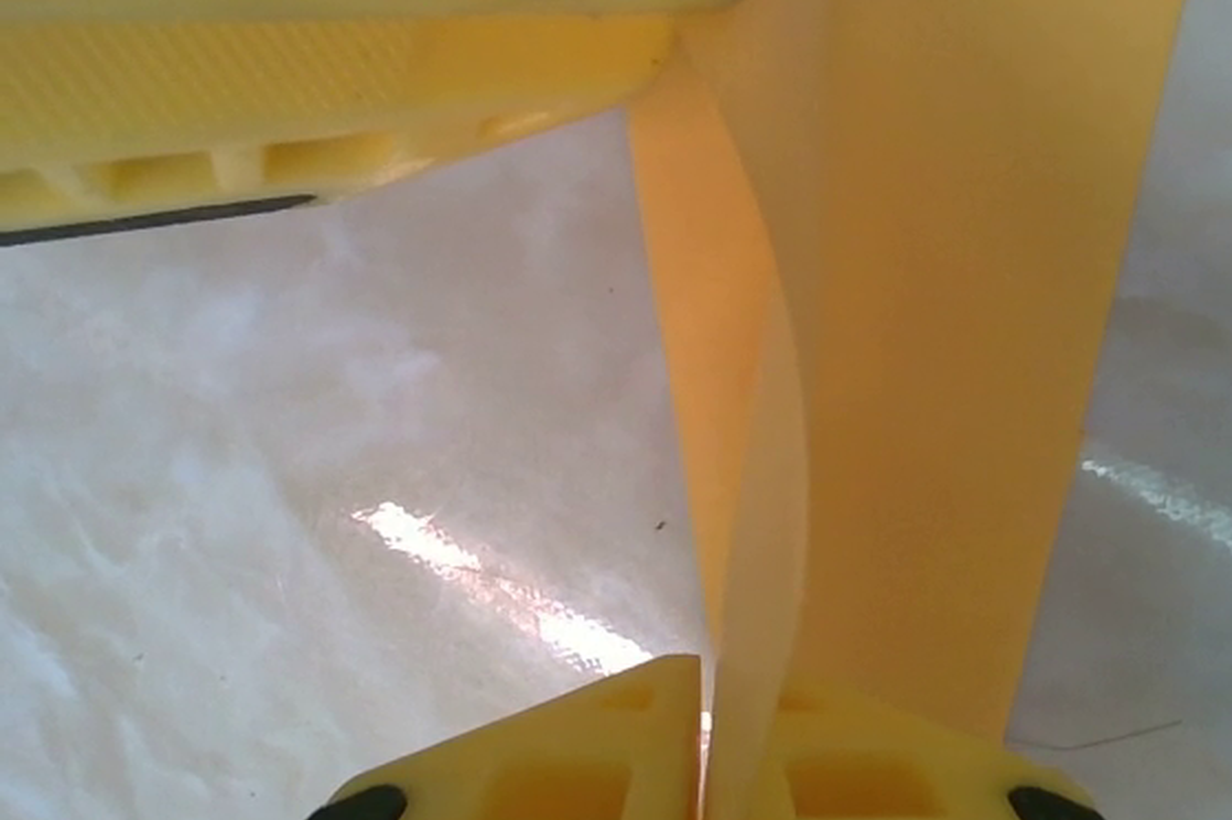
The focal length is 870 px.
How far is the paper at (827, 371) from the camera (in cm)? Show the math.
Actual size ≈ 5.5 cm
Edge pixels: (665, 333), (1079, 431)
Apparent size = √((1079 − 665)² + (431 − 333)²) = 425 px
Distance = focal length × actual size ÷ apparent size = 870 × 5.5 ÷ 425 = 11.3 cm
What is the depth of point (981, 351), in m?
0.109
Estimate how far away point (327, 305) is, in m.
0.130
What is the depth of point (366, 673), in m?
0.133
